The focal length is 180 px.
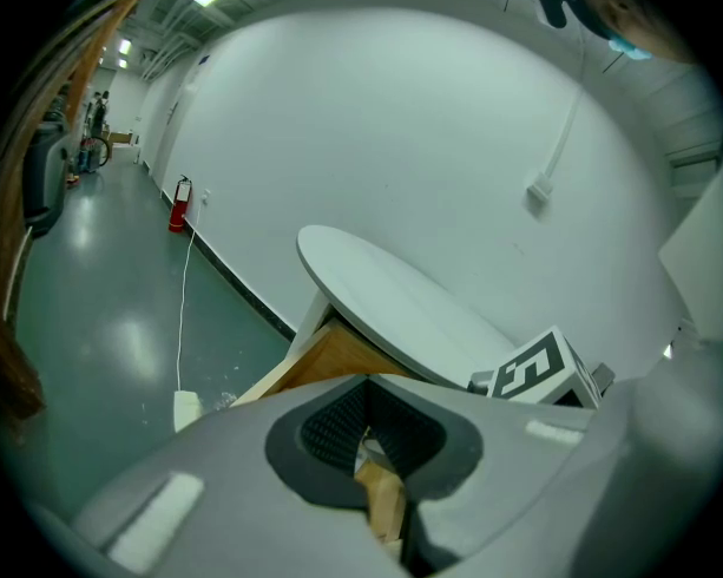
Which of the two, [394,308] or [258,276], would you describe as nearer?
[394,308]

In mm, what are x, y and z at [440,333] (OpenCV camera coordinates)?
(119, 67, 250)

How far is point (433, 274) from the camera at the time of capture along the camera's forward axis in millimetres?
677

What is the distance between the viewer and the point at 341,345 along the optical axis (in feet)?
1.179

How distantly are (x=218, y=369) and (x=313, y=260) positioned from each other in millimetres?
828

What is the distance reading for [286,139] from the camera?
2.344 ft

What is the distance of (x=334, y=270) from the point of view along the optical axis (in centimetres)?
22.7

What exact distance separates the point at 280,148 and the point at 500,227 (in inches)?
43.01

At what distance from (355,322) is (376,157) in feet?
2.428

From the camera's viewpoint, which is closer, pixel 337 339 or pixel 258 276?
pixel 337 339

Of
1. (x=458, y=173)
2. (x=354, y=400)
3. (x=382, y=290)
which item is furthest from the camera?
(x=458, y=173)

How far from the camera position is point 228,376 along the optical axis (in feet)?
2.119

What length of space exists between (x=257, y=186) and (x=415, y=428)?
1153 millimetres

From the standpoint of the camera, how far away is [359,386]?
3.76 inches

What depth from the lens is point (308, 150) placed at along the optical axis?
0.699m

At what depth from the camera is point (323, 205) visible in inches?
29.26

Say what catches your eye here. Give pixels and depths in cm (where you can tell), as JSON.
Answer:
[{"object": "red fire extinguisher", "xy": [177, 204]}, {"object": "table", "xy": [398, 295], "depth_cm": 28.8}]

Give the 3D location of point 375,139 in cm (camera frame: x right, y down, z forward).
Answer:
(5.7, -62.1, 60.9)
